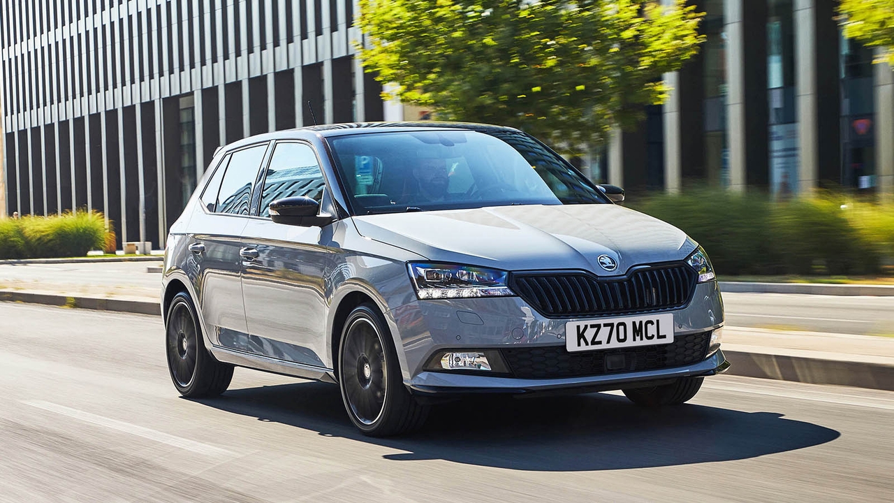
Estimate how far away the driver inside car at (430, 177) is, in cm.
648.8
